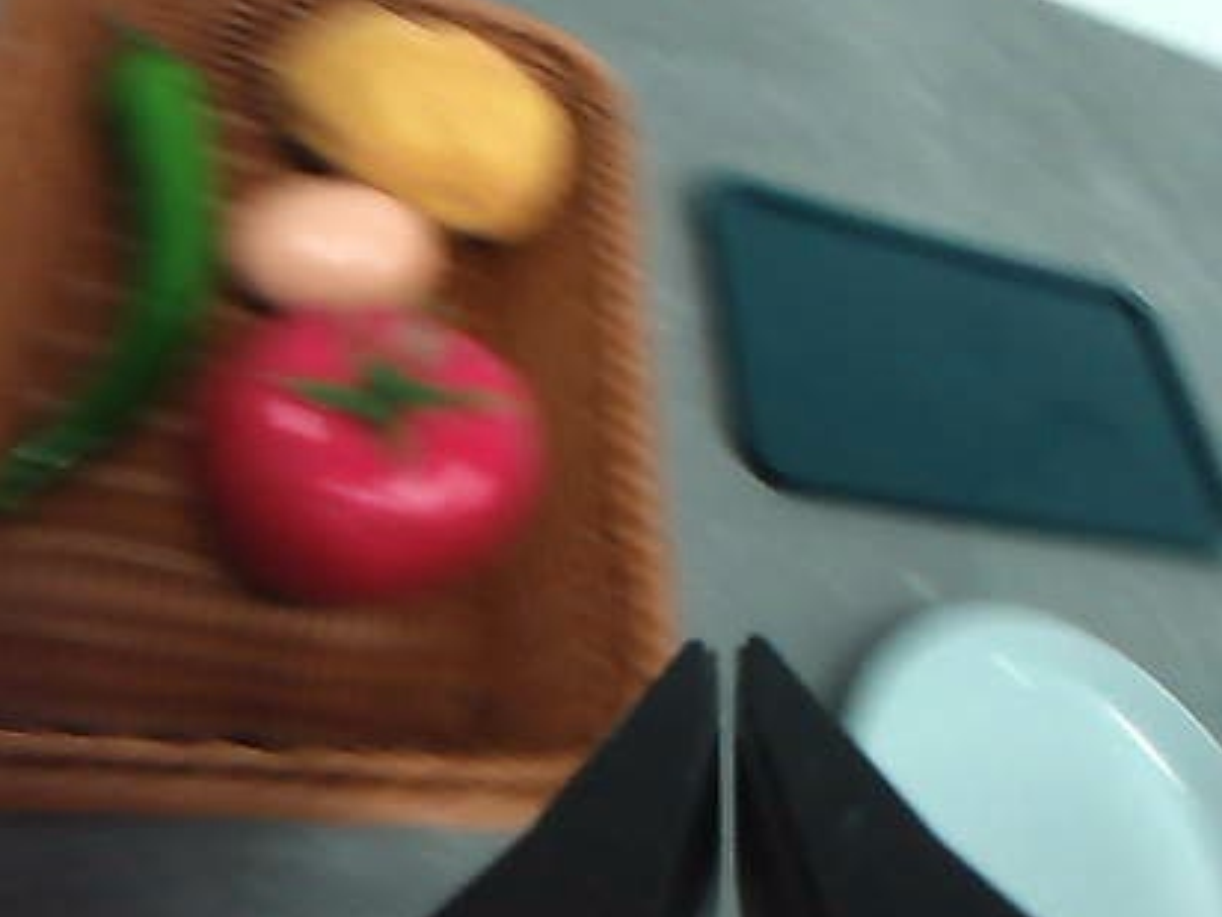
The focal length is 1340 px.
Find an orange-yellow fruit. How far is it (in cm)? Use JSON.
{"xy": [425, 120], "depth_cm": 42.6}
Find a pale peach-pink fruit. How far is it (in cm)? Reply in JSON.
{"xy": [333, 241], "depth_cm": 40.1}
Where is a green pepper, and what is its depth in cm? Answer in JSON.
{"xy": [143, 277], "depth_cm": 37.7}
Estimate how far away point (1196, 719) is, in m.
0.529
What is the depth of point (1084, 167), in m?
0.777
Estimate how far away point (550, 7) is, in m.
0.611
